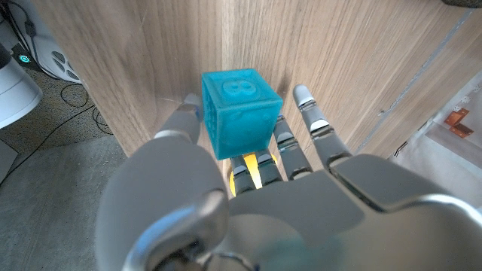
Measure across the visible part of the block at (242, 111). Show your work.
True size ~ 7.1 cm
Edge pixels: (239, 70), (246, 152)
Size in pixels = sqrt((246 - 239)**2 + (152 - 70)**2) = 82 px
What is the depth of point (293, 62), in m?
0.181
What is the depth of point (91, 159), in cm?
102.4
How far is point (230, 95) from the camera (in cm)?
13.2
